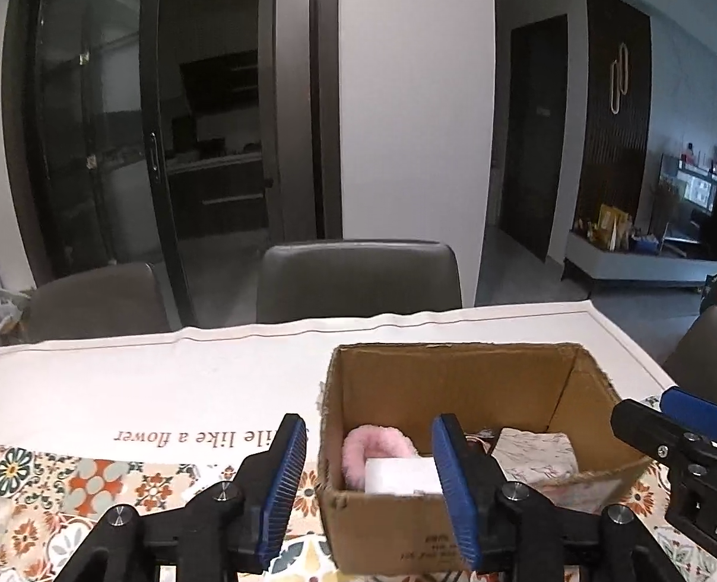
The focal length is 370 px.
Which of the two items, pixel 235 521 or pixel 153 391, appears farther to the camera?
pixel 153 391

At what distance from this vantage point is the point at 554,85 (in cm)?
223.0

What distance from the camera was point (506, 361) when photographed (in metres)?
0.30

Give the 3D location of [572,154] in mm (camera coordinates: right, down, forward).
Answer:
(1522, -1032, 2186)

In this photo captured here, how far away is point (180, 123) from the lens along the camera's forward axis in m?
3.00

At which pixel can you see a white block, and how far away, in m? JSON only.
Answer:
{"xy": [403, 475], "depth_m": 0.272}

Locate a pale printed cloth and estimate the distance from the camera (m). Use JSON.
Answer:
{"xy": [537, 451], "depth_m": 0.282}

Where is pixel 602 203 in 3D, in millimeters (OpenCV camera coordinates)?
(1771, -698, 2201)

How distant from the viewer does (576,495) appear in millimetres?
176

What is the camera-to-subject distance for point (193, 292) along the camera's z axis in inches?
89.63

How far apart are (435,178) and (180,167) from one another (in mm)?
2597

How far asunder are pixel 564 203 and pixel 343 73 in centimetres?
201.9

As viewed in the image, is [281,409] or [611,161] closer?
[281,409]

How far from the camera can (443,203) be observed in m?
1.39

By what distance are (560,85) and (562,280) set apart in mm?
1543

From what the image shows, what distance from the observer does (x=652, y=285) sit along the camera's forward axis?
210.9 cm

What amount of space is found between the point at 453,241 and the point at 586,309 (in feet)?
2.82

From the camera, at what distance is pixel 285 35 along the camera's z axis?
118.6 cm

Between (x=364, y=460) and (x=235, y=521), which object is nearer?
(x=235, y=521)

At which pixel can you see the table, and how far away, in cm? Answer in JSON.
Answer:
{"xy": [135, 377], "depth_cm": 49.1}

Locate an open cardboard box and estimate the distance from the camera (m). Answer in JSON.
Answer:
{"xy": [367, 538], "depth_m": 0.197}
